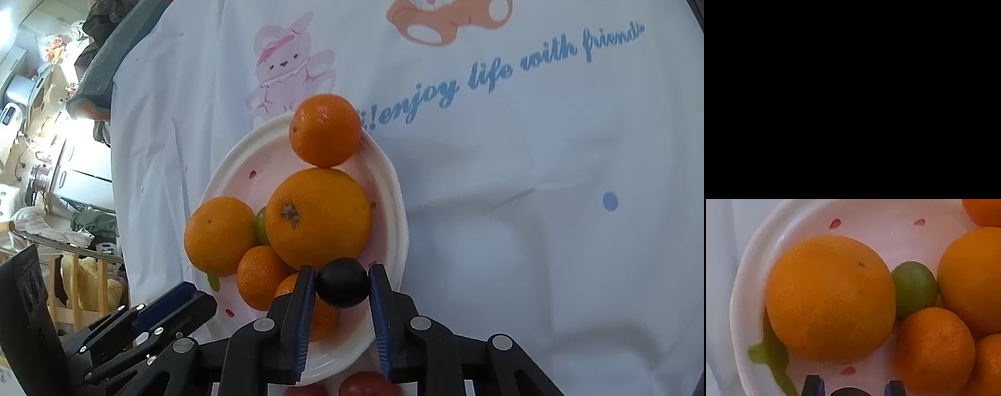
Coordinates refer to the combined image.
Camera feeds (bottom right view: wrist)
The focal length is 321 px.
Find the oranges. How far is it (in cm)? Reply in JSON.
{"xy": [831, 298], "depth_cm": 13.3}
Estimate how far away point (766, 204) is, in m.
0.194
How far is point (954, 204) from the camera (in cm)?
20.2
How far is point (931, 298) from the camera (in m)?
0.166
